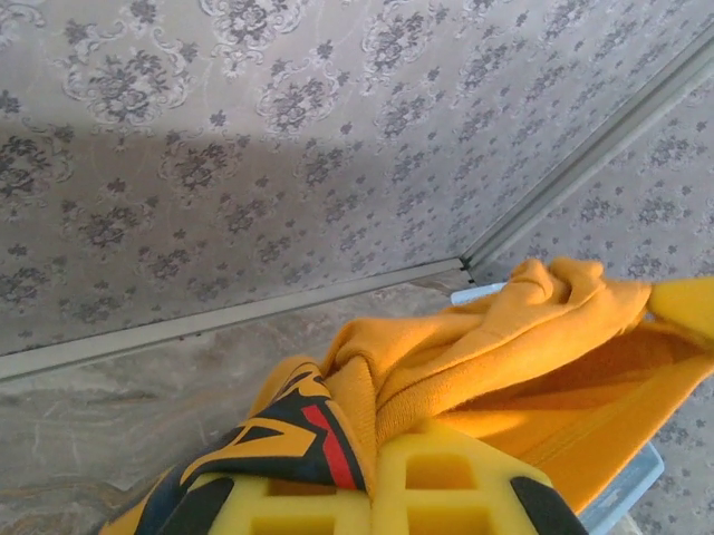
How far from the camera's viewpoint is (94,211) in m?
0.317

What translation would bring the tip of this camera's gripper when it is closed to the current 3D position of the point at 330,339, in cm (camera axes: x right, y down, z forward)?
(-4.4, 6.0, 49.2)

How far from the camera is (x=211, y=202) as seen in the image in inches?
14.65

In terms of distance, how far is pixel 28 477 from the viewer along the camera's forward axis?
35.5cm

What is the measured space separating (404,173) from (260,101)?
0.718 feet

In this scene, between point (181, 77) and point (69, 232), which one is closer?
point (181, 77)

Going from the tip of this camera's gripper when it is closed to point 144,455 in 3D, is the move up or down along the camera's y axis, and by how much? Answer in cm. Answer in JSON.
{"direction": "down", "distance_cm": 13.9}

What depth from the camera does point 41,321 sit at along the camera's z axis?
39.6 centimetres

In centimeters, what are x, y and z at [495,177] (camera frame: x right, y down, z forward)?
(19.2, -13.0, 63.0)

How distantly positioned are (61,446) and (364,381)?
41.9 centimetres

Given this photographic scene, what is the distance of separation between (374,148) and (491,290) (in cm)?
36.2

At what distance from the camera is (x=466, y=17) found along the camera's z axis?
33.5cm

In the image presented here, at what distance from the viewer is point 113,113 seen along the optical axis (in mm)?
260

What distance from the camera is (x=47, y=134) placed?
0.823 feet

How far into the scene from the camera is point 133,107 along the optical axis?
263 mm

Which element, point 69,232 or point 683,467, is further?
point 683,467

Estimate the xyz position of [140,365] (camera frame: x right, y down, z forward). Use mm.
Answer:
(-229, 100, 448)

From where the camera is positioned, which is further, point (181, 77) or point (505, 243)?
point (505, 243)

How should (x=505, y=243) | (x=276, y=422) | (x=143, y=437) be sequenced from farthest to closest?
(x=505, y=243)
(x=143, y=437)
(x=276, y=422)

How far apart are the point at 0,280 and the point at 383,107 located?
0.331 metres

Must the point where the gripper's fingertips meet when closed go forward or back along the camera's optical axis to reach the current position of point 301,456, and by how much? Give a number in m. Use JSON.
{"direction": "back", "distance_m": 0.029}

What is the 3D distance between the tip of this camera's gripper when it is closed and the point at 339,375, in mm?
18

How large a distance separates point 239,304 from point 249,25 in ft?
1.184

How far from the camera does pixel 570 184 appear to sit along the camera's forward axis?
726 millimetres

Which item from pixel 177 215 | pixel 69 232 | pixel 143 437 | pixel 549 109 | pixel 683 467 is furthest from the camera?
pixel 683 467

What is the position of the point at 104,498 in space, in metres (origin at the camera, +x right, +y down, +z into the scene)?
(-0.221, 0.198, 0.371)

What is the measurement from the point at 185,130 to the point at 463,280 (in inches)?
24.14
